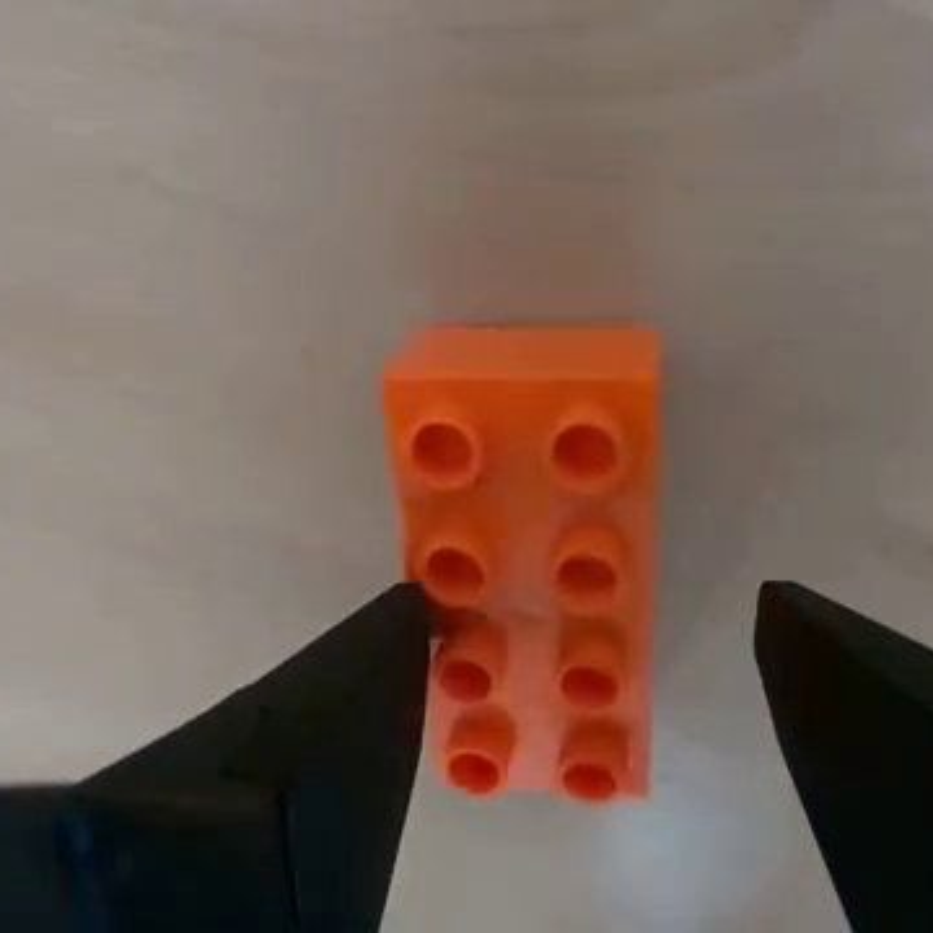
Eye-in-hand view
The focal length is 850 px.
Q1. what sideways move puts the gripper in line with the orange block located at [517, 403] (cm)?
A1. Left 1.0 cm

